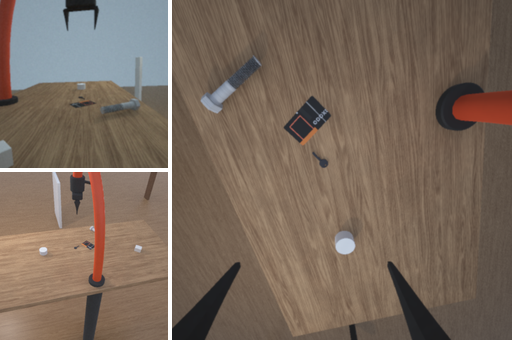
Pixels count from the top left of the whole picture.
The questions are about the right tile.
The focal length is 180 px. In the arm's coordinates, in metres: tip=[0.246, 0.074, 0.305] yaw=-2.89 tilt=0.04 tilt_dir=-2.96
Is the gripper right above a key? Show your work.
Key: pixel (321, 161)
Spot straight below the gripper: (317, 161)
Error right in the picture ~ 0.008 m
Error up in the picture ~ 0.001 m
Picture right, in the arm's axes = (cos(yaw), sin(yaw)) = (cos(-2.89), sin(-2.89)) = (-0.969, -0.249)
Picture up, in the arm's axes = (-sin(yaw), cos(yaw)) = (0.249, -0.969)
Move = error right * picture right + error up * picture up = 0.008 * (-0.969, -0.249) + 0.001 * (0.249, -0.969) = (-0.008, -0.003) m
Target = tip + move = (0.246, 0.074) + (-0.008, -0.003) = (0.238, 0.071) m
Length of the move = sqrt((-0.008)**2 + (-0.003)**2) = 0.009 m
Lined up (within 0.02 m)? 0.009 < 0.02, so yes
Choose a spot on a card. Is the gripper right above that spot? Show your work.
Card: pixel (307, 120)
Spot straight below the gripper: (317, 161)
Error right in the picture ~ -0.019 m
Error up in the picture ~ 0.086 m
Picture right, in the arm's axes = (cos(yaw), sin(yaw)) = (cos(-2.89), sin(-2.89)) = (-0.969, -0.249)
Picture up, in the arm's axes = (-sin(yaw), cos(yaw)) = (0.249, -0.969)
Move = error right * picture right + error up * picture up = -0.019 * (-0.969, -0.249) + 0.086 * (0.249, -0.969) = (0.040, -0.079) m
Target = tip + move = (0.246, 0.074) + (0.040, -0.079) = (0.286, -0.005) m
Length of the move = sqrt(0.040**2 + (-0.079)**2) = 0.089 m
Lined up (within 0.02 m)? 0.089 >= 0.02, so no
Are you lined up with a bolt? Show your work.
Bolt: pixel (230, 86)
Spot straight below the gripper: (317, 161)
Error right in the picture ~ -0.150 m
Error up in the picture ~ 0.146 m
Picture right, in the arm's axes = (cos(yaw), sin(yaw)) = (cos(-2.89), sin(-2.89)) = (-0.969, -0.249)
Picture up, in the arm's axes = (-sin(yaw), cos(yaw)) = (0.249, -0.969)
Move = error right * picture right + error up * picture up = -0.150 * (-0.969, -0.249) + 0.146 * (0.249, -0.969) = (0.182, -0.104) m
Target = tip + move = (0.246, 0.074) + (0.182, -0.104) = (0.428, -0.030) m
Length of the move = sqrt(0.182**2 + (-0.104)**2) = 0.210 m
Lined up (within 0.02 m)? 0.210 >= 0.02, so no
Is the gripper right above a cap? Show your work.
Cap: pixel (344, 242)
Spot straight below the gripper: (317, 161)
Error right in the picture ~ 0.060 m
Error up in the picture ~ -0.193 m
Picture right, in the arm's axes = (cos(yaw), sin(yaw)) = (cos(-2.89), sin(-2.89)) = (-0.969, -0.249)
Picture up, in the arm's axes = (-sin(yaw), cos(yaw)) = (0.249, -0.969)
Move = error right * picture right + error up * picture up = 0.060 * (-0.969, -0.249) + (-0.193) * (0.249, -0.969) = (-0.106, 0.172) m
Target = tip + move = (0.246, 0.074) + (-0.106, 0.172) = (0.140, 0.246) m
Length of the move = sqrt((-0.106)**2 + 0.172**2) = 0.202 m
Lined up (within 0.02 m)? 0.202 >= 0.02, so no
